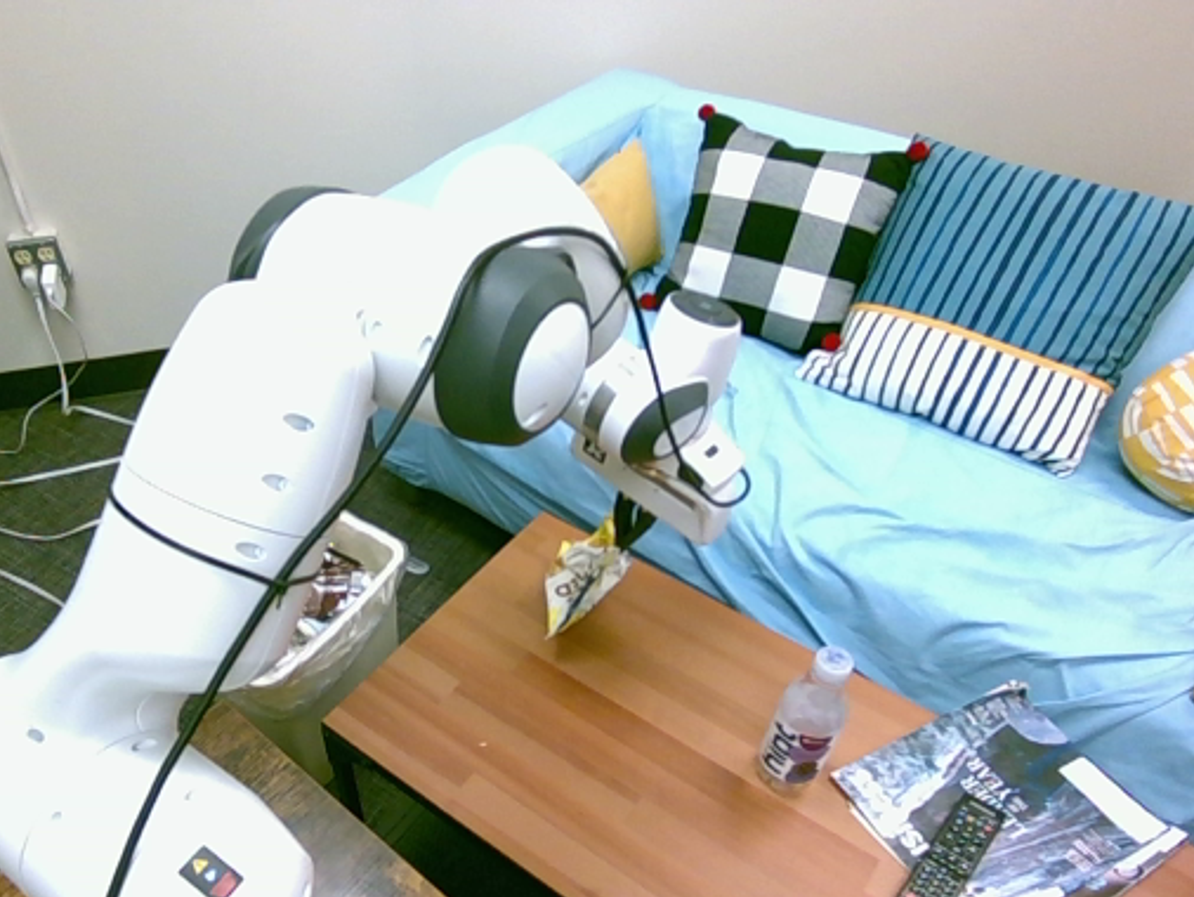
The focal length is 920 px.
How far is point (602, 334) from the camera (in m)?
0.622
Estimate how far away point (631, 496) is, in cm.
105.3
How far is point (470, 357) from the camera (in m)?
0.452
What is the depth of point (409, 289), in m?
0.464
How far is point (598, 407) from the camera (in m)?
0.840
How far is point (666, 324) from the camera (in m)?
0.843
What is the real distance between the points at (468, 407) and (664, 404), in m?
0.400
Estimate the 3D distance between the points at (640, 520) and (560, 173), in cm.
57.5
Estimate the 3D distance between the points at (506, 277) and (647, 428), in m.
0.400
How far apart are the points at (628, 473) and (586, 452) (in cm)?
6.1
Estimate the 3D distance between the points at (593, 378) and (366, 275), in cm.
40.4
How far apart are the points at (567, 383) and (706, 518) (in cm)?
53.5
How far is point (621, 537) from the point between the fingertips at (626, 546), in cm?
2.5
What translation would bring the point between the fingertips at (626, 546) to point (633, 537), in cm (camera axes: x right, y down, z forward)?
0.2, -1.0, -3.7
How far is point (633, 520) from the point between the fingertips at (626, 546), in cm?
5.9
